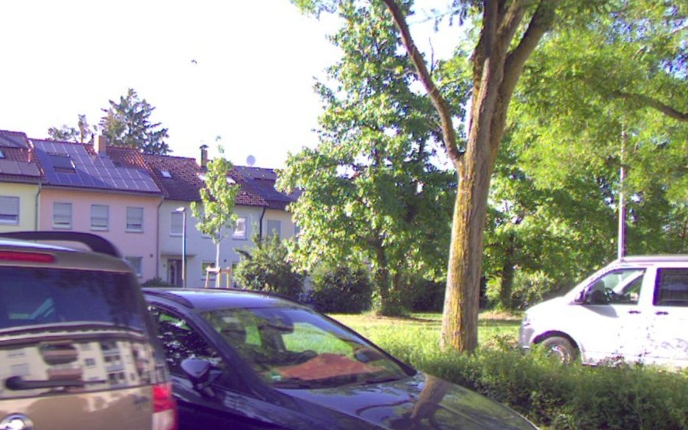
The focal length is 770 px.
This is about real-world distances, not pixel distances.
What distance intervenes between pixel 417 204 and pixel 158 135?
45.6 m

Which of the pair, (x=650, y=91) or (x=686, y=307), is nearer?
(x=686, y=307)

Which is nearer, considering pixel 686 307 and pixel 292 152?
pixel 686 307

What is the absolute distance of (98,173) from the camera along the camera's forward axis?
42260 millimetres

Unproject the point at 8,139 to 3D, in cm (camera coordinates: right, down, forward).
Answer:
(-1856, -418, 4060)

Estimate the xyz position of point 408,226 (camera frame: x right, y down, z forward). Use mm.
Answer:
(2206, 436, 28804)

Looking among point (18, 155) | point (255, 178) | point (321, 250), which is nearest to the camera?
point (321, 250)

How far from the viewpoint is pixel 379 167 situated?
29680mm

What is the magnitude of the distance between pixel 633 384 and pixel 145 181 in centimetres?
3827

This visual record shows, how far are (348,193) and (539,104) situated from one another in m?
15.8

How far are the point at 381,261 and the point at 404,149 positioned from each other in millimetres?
4832

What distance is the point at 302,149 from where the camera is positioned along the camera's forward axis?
29964 millimetres

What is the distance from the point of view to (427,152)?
105ft

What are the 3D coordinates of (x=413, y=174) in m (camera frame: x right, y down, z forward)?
(2.42, -1.40, 29.86)

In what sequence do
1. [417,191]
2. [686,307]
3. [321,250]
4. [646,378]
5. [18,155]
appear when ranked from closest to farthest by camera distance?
[646,378], [686,307], [321,250], [417,191], [18,155]

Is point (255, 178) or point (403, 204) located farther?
point (255, 178)

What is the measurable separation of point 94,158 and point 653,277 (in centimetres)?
3665

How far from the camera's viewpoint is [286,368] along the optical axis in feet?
14.9

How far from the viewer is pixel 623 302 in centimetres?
1302

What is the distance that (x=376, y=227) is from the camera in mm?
31995

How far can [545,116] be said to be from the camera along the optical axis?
16806 mm

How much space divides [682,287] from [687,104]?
7050 millimetres

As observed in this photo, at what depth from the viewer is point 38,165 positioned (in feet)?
128
